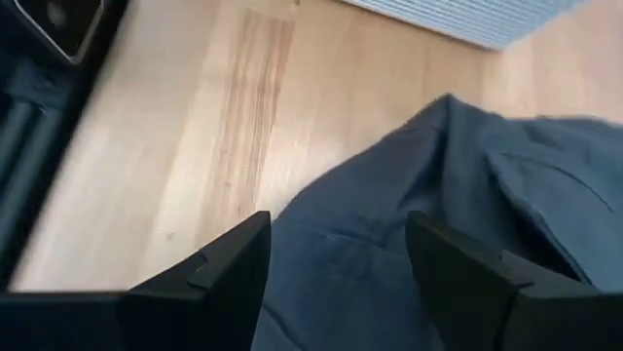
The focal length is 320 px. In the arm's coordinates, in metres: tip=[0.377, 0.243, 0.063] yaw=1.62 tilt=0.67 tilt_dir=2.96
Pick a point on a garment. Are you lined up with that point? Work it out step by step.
Garment: pixel (516, 179)
Spot straight below the gripper: (327, 237)
Offset right in the picture ≈ 0.064 m
Offset up in the picture ≈ 0.018 m
Picture right, in the arm's axes = (cos(yaw), sin(yaw)) = (cos(1.62), sin(1.62)) = (-0.049, 0.999)
Picture up, in the arm's axes = (-sin(yaw), cos(yaw)) = (-0.999, -0.049)
Move = offset right × picture right + offset up × picture up = 0.064 × (-0.049, 0.999) + 0.018 × (-0.999, -0.049) = (-0.021, 0.063) m
Goal = tip + move = (0.377, 0.243) + (-0.021, 0.063) = (0.356, 0.306) m
Length of the move = √((-0.021)² + 0.063²) = 0.066 m
Lined up (within 0.02 m)? 0.066 ≥ 0.02, so no
